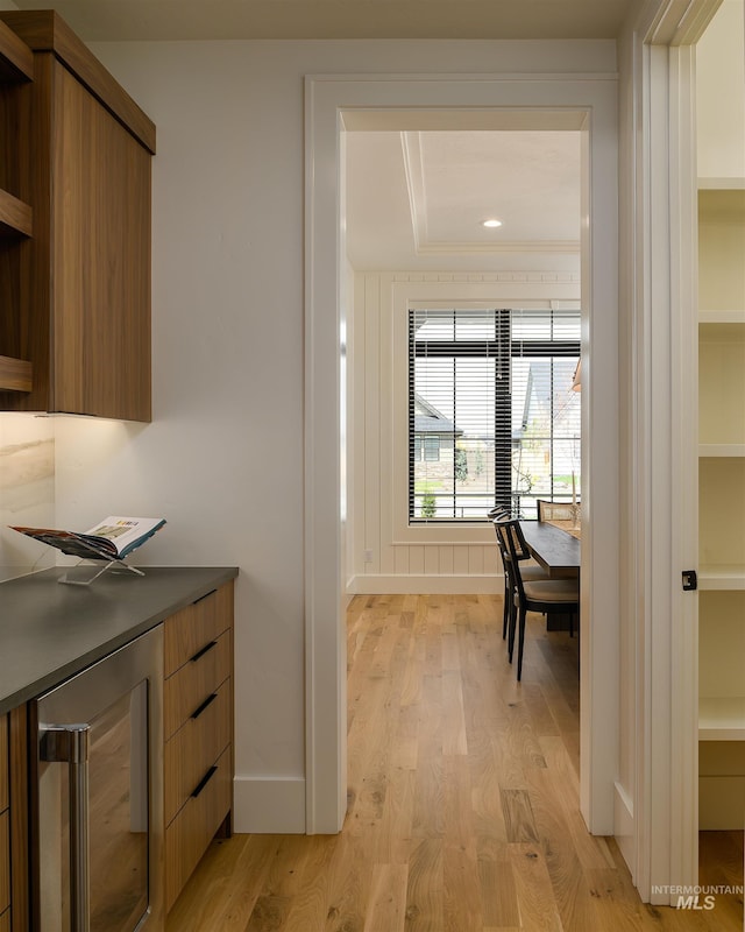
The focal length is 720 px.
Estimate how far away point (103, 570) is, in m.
2.21
